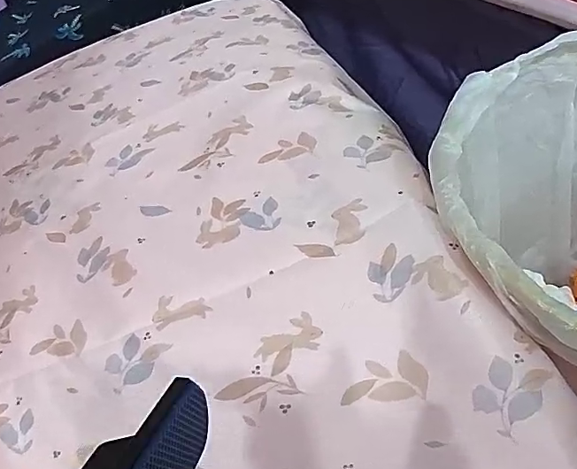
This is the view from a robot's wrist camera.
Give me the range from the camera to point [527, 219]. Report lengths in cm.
It's about 39.1 cm away.

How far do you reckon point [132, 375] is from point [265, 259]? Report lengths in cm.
I'd say 8.4 cm.

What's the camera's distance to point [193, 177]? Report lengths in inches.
Roughly 12.6 in.

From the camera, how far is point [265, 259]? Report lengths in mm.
It's roughly 265 mm from the lens.

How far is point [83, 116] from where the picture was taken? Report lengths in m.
Around 0.411 m.

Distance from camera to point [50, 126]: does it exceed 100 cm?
No

